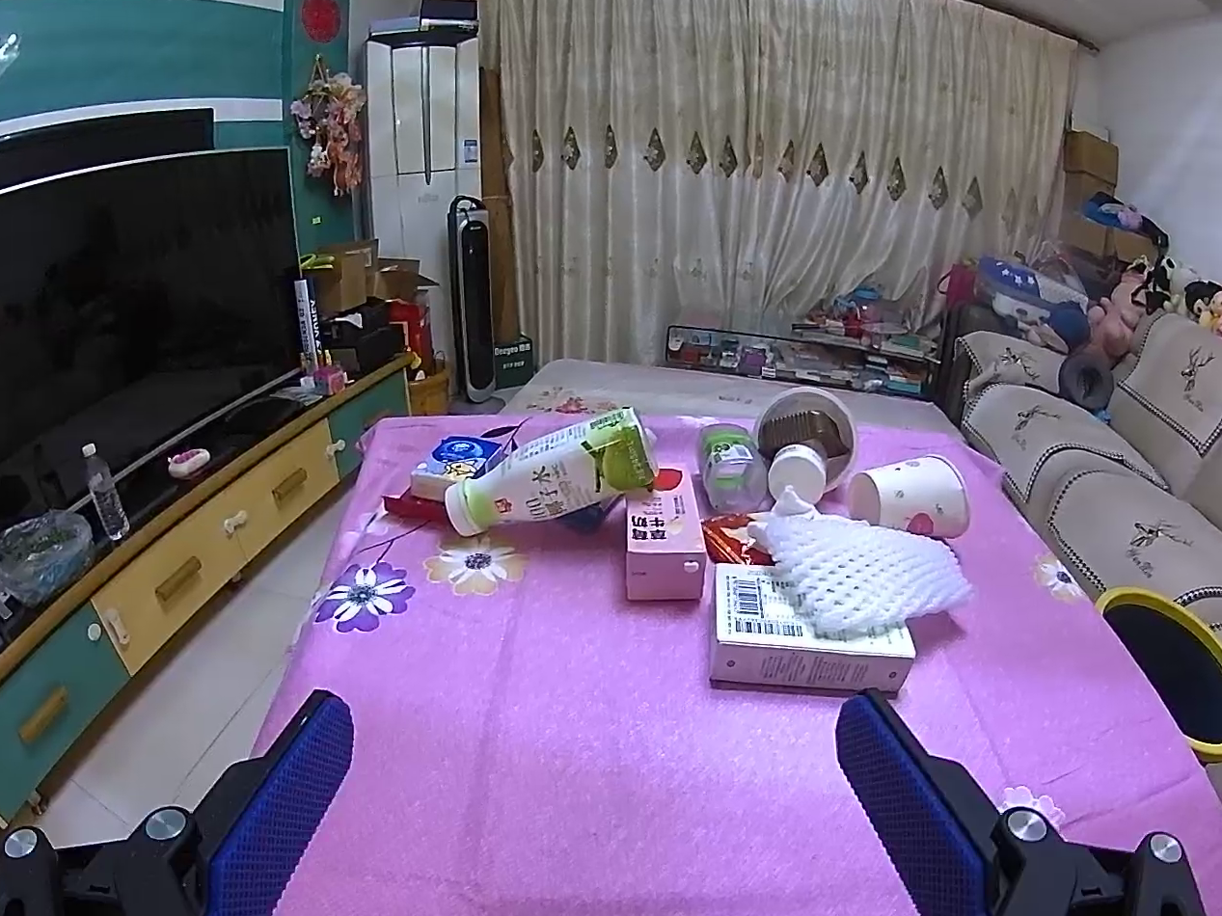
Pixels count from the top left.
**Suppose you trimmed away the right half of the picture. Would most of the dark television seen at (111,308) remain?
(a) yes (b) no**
a

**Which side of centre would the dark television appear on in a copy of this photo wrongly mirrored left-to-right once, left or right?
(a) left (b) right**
b

